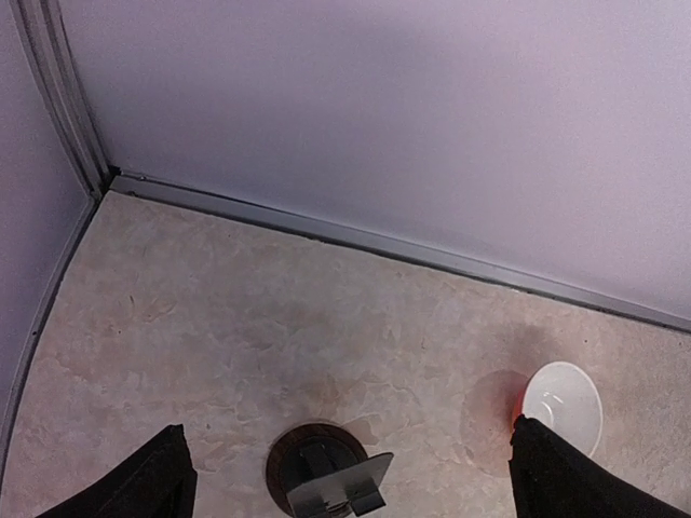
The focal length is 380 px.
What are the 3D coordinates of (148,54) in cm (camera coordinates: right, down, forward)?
(-17.2, -17.8, 26.7)

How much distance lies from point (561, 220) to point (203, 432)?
423 millimetres

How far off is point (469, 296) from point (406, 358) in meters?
0.11

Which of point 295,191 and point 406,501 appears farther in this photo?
point 295,191

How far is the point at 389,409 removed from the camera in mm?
346

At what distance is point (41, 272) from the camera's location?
0.34 m

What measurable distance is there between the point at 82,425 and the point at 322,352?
246 millimetres

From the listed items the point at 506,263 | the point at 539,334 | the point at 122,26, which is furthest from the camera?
the point at 506,263

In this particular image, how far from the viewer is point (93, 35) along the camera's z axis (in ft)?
0.80

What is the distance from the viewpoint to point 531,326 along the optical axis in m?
0.42

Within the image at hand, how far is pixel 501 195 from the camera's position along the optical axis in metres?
0.36

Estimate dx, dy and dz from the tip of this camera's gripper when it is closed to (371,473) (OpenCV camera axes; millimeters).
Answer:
(15, 83, 119)

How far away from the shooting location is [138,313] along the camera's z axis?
33.3cm

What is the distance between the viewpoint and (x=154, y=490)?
0.07 meters

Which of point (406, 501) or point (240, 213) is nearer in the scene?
point (406, 501)

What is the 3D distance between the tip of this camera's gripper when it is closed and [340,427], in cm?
25.7

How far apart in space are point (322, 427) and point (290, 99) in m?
0.29

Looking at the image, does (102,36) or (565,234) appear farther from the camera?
(565,234)

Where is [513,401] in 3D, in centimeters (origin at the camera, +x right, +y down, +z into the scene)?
(18.5, 15.8, 37.6)

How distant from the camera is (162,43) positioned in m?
0.26

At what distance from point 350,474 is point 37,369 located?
0.32 meters

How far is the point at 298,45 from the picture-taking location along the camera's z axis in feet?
0.84

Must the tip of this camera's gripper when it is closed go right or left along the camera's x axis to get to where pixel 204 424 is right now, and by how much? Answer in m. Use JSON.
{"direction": "left", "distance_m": 0.127}

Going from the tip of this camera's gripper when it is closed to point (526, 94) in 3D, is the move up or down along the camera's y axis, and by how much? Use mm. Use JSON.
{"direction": "up", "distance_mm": 181}

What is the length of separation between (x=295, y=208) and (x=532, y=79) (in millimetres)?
291

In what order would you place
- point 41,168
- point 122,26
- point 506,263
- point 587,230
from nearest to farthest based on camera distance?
point 122,26 < point 41,168 < point 587,230 < point 506,263

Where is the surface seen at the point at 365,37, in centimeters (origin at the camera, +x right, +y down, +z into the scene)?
(1.4, -16.0, 24.3)
